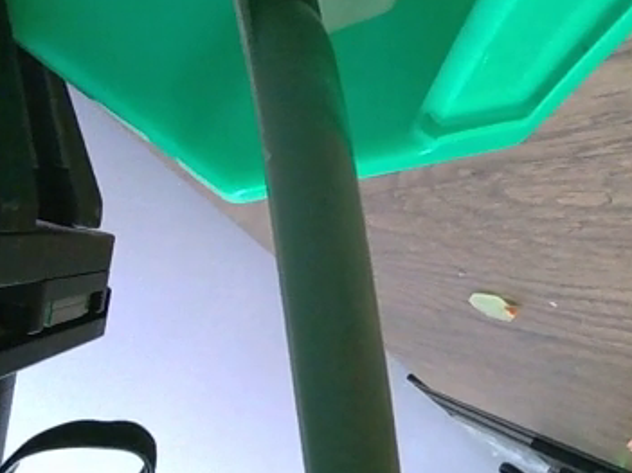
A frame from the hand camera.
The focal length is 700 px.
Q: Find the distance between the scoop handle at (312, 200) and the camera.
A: Around 74 mm
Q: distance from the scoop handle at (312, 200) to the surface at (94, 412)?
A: Around 642 mm
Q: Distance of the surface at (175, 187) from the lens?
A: Around 683 mm
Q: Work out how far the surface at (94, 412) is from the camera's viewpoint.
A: Around 659 mm
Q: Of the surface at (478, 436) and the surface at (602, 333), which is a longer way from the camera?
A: The surface at (478, 436)
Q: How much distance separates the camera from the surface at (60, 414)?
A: Around 648 mm
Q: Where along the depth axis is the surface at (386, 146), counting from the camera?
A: Around 130 mm
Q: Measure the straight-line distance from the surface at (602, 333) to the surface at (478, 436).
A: Around 507 mm
